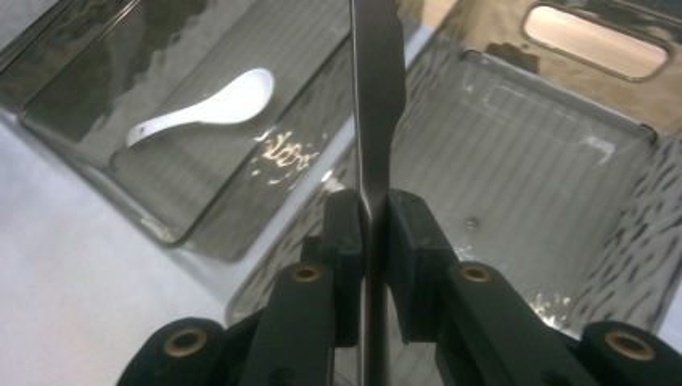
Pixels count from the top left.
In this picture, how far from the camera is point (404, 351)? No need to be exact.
Depth: 22 cm.

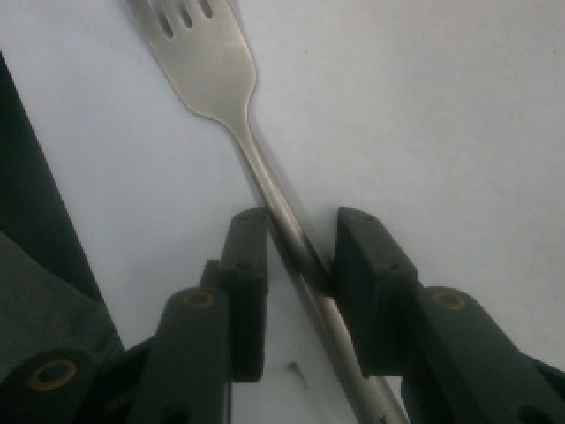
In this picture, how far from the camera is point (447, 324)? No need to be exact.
Depth: 6 cm.

